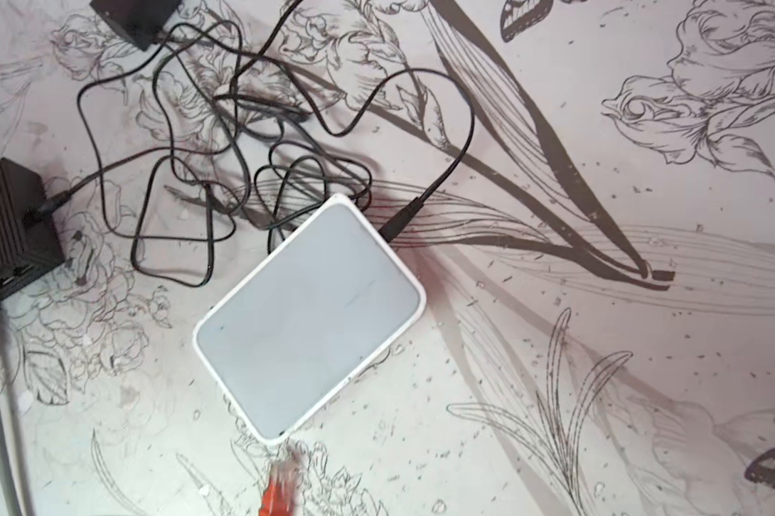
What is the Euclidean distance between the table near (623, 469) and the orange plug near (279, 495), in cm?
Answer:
15.5 cm
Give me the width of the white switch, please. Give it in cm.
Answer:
Close to 7.2 cm.
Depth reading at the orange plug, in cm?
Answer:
23.3 cm from the camera.
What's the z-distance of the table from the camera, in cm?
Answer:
Somewhere near 20.9 cm.
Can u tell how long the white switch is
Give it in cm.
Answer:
Probably 10.4 cm.
